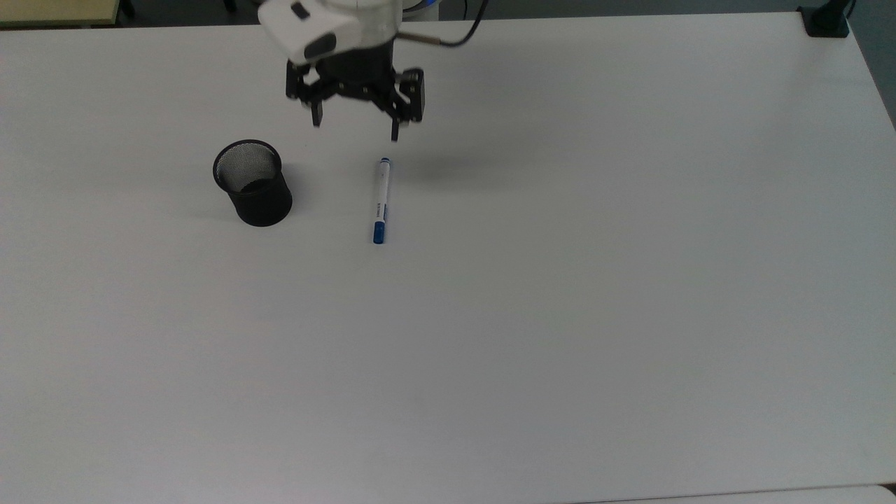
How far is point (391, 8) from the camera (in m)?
0.552
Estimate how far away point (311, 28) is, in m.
0.533
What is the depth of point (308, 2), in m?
0.539
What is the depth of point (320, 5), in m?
0.537
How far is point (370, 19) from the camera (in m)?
0.547
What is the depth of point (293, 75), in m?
0.660
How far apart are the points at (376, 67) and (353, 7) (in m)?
0.086
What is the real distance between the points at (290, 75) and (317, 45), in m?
0.127
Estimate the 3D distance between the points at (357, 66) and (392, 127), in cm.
11.9
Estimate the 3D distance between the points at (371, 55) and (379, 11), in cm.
5.7
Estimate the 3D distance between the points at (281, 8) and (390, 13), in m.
0.094
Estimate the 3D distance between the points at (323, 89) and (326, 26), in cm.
13.5
